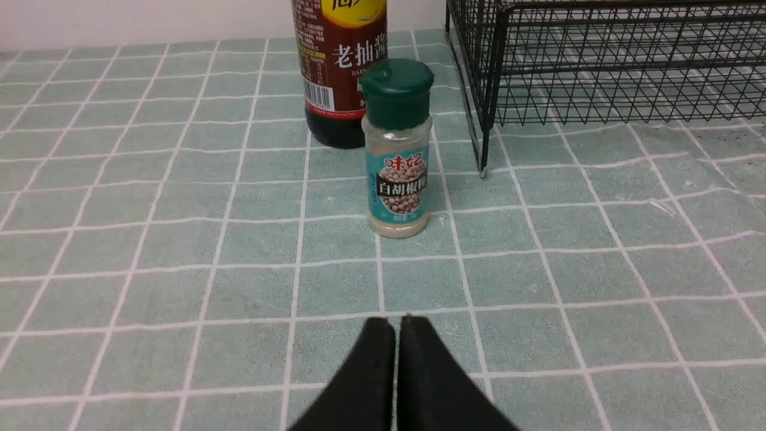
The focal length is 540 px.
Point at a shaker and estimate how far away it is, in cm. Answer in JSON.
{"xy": [397, 167], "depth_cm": 29.1}
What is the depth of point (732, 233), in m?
0.327
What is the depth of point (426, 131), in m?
0.289
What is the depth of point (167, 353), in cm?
26.5
